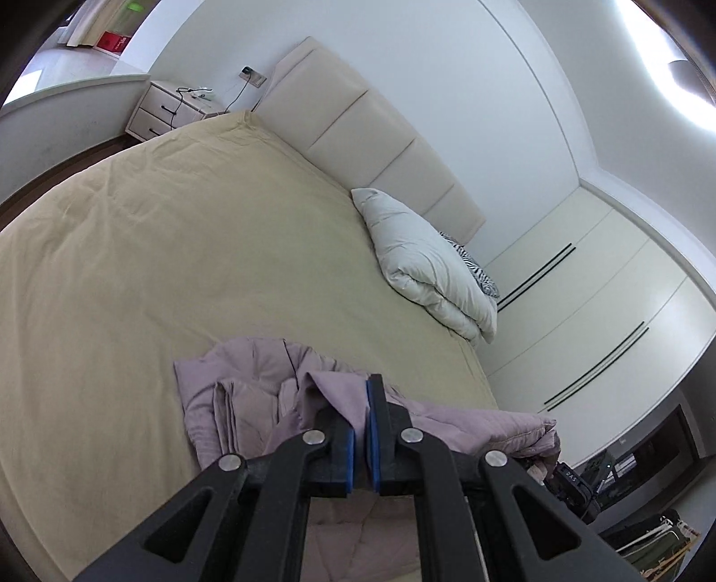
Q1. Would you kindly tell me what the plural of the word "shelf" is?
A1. The plural of "shelf" is "shelves".

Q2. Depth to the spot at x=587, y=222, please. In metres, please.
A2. It's roughly 1.669 m from the lens.

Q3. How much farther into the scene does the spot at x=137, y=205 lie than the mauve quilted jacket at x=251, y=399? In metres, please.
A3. Depth difference is 0.091 m.

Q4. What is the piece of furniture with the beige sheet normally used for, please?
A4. It is normally used for sleeping or resting.

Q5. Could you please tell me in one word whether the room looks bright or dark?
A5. Bright

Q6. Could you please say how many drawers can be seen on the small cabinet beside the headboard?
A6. There are two drawers on the small cabinet.

